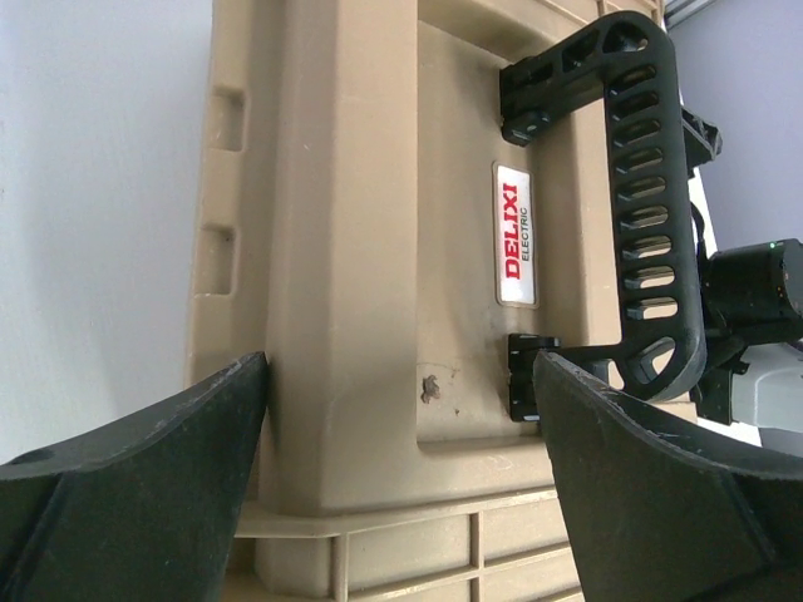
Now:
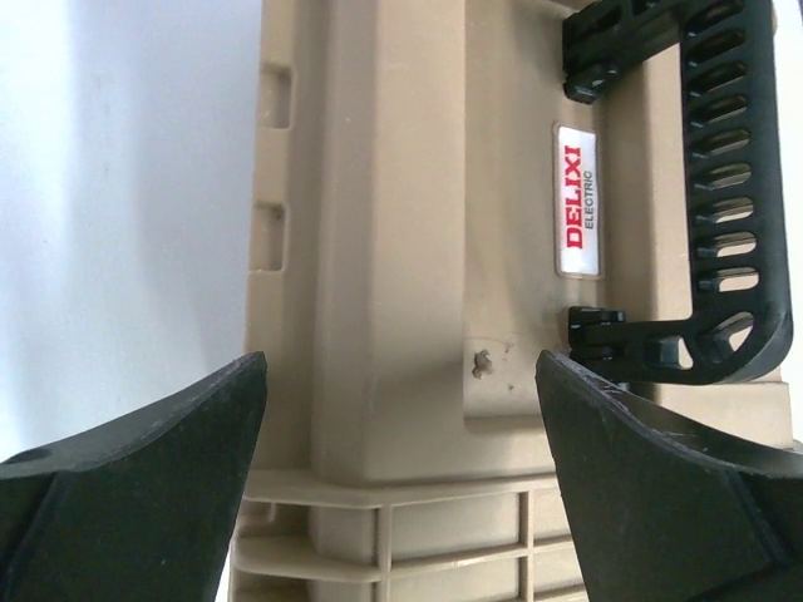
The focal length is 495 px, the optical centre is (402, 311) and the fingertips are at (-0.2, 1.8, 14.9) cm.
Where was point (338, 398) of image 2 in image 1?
[290, 424]
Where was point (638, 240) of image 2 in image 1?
[570, 272]
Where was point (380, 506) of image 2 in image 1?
[337, 534]
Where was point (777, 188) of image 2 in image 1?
[689, 229]
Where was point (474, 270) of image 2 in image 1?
[422, 296]
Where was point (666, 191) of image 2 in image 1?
[594, 228]
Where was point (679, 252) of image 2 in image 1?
[606, 284]
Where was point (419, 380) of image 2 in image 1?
[374, 405]
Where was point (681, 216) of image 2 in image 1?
[609, 251]
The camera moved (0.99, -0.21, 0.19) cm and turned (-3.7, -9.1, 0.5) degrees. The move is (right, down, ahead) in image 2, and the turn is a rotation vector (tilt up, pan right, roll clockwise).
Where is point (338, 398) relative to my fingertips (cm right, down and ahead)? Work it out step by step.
Same point in image 1: (290, 424)
Lens distortion: small
Corrected for the turn = (290, 424) rotated by (3.7, 9.1, -0.5) degrees = (372, 389)
Parallax in x = 372 - 338 = 34 px
Pixels from centre = 372 - 402 = -30 px
Depth = (focal length * move right - pixels from centre * move ahead) / parallax = (495 * 0.99 - (-30) * 0.19) / 34 = (490.05 - (-5.7)) / 34 = 495.75 / 34 = 14.6 cm
Right of the camera = (x - centre x) * depth / focal length = (338 - 402) * 14.6 / 495 = -1.9 cm
Down from the camera = (y - centre y) * depth / focal length = (398 - 311) * 14.6 / 495 = 2.6 cm
From the fingertips = (right, down, depth) - fingertips = (-1.9, 2.6, 14.6) - (-0.2, 1.8, 14.9) = (-1.7, 0.8, -0.3) cm
Would closing now pinch that exact spot? yes
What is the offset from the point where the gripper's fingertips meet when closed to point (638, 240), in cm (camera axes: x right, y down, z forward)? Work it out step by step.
Same point in image 1: (570, 272)
Lens distortion: small, but there's too little parallax to triangulate reliably
Depth: about 18.6 cm
Right of the camera = (x - centre x) * depth / focal length = (638 - 402) * 18.6 / 495 = 8.9 cm
Down from the camera = (y - centre y) * depth / focal length = (240 - 311) * 18.6 / 495 = -2.7 cm
From the fingertips = (right, down, depth) - fingertips = (8.9, -2.7, 18.6) - (-0.2, 1.8, 14.9) = (9.1, -4.5, 3.7) cm
Would closing now pinch that exact spot? no
